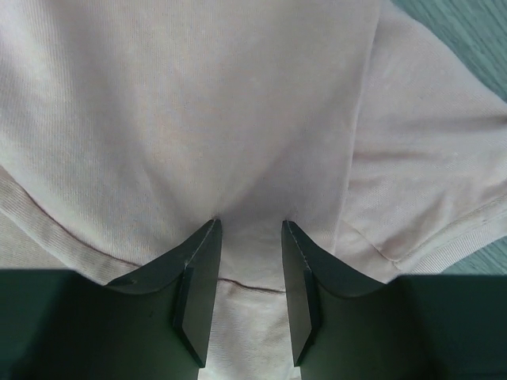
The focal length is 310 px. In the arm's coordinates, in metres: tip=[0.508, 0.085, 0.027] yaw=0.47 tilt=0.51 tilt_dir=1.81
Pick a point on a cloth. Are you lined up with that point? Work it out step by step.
Cloth: pixel (157, 118)
Where the gripper would land: (248, 227)
Gap right in the picture ≈ -0.038 m
Gap up in the picture ≈ 0.052 m
Picture right, in the arm's axes = (cos(yaw), sin(yaw)) = (cos(0.47), sin(0.47)) = (0.892, 0.453)
Picture up, in the arm's axes = (-sin(yaw), cos(yaw)) = (-0.453, 0.892)
Move = gap right × picture right + gap up × picture up = -0.038 × (0.892, 0.453) + 0.052 × (-0.453, 0.892) = (-0.057, 0.029) m
Target = tip + move = (0.508, 0.085) + (-0.057, 0.029) = (0.451, 0.114) m
Length of the move = √((-0.057)² + 0.029²) = 0.064 m
Lined up (within 0.02 m)? 0.064 ≥ 0.02, so no
